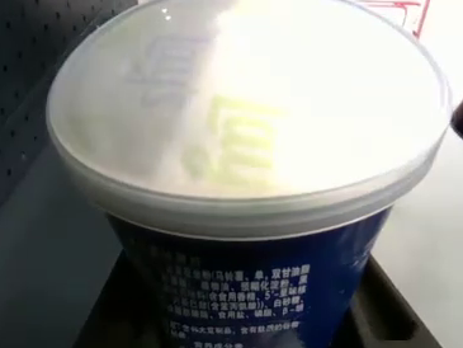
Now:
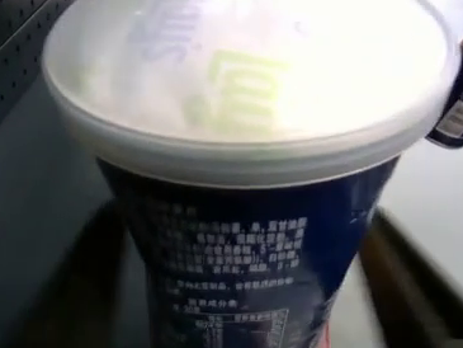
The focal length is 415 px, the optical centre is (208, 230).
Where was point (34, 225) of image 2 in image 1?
[77, 248]
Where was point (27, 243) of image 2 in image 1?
[70, 266]
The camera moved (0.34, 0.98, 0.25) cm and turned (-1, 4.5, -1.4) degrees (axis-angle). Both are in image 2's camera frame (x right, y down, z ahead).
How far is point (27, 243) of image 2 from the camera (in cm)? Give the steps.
Same point in image 1: (70, 266)
Lens distortion: small
Without the rotation = (70, 266) rotated by (1, -4.5, 1.4) degrees = (32, 256)
Shift in y = 256 - 243 = 13 px
Pixels from centre = 256 - 230 = 26 px
Depth = (focal length · move down - pixels from centre · move ahead) / shift = (415 · 0.98 - 26 · 0.25) / 13 = (406.7 - 6.5) / 13 = 400.2 / 13 = 30.8 cm
